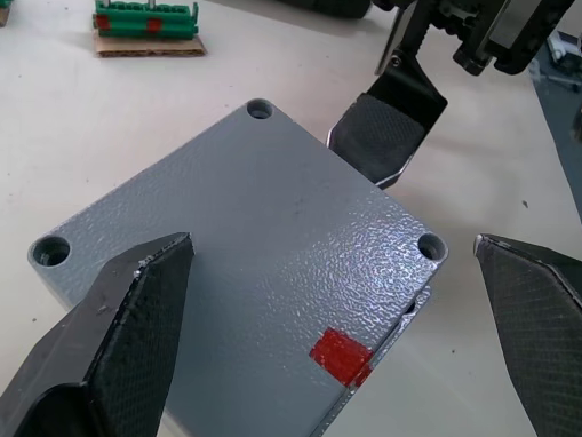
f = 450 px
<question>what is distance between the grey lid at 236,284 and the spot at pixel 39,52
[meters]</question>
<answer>around 0.170m</answer>
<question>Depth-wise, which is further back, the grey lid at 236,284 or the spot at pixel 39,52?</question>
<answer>the spot at pixel 39,52</answer>
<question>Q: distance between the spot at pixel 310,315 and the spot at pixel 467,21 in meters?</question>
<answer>around 0.119m</answer>
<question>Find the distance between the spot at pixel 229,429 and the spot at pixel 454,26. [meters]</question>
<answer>around 0.153m</answer>
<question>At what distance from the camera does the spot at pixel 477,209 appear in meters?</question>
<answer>around 0.224m</answer>
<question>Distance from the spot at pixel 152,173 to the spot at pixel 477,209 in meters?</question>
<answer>around 0.169m</answer>
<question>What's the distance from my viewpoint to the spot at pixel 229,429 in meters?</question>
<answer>around 0.090m</answer>
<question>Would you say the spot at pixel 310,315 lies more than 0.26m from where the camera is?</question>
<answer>no</answer>
